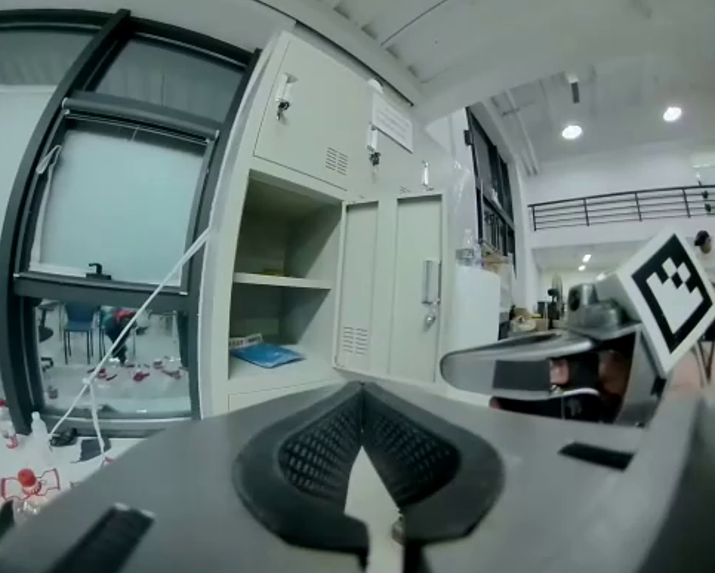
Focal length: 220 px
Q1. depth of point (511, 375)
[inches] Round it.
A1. Roughly 5 inches.

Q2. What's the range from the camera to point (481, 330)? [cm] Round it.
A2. Approximately 101 centimetres.

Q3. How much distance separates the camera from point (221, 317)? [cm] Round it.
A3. Point (221, 317) sits about 38 centimetres away.

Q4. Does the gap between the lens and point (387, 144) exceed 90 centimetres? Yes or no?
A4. No

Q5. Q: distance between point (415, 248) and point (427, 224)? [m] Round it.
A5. approx 0.06 metres

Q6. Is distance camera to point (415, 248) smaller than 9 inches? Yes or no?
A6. No

